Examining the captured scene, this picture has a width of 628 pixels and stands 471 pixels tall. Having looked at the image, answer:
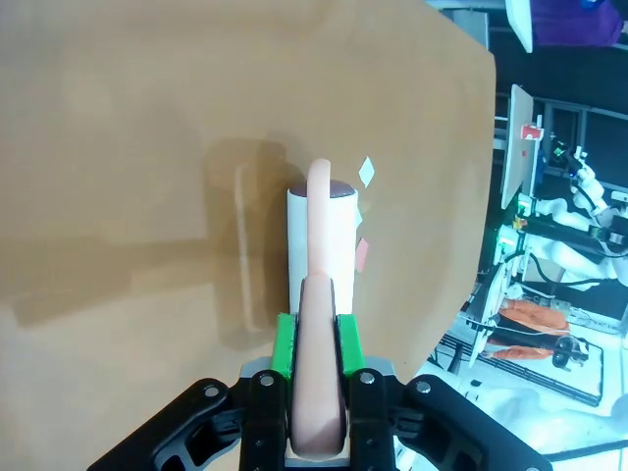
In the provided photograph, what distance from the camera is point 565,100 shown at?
322.4cm

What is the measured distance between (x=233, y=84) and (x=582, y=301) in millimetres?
5108

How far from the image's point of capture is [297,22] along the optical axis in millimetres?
194

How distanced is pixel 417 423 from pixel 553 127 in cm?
463.7

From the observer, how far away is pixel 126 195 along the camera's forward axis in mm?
143

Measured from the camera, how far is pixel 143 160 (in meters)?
0.15

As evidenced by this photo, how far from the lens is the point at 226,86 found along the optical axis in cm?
17.1

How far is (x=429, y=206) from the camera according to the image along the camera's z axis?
44.1cm

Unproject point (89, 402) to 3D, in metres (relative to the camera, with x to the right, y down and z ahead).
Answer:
(-0.113, 0.082, 0.142)

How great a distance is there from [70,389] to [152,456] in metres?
0.09

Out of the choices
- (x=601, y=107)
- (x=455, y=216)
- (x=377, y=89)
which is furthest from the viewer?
(x=601, y=107)

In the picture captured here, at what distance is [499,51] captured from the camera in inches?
140.32

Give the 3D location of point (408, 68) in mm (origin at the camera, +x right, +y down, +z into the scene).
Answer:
(96, -174, 321)

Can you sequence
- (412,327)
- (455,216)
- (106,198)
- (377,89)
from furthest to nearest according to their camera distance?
(455,216)
(412,327)
(377,89)
(106,198)

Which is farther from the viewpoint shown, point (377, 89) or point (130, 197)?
point (377, 89)

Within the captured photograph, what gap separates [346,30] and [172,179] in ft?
0.57

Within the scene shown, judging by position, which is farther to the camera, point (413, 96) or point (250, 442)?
point (413, 96)

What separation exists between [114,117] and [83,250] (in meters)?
0.06

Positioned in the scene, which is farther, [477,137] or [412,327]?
[477,137]

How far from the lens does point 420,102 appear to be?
35.6cm

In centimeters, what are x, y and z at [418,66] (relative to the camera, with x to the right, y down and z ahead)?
(11.2, -18.7, 33.9)

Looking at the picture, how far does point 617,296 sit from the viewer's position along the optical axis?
11.245 ft

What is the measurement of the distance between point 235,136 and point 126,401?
156mm
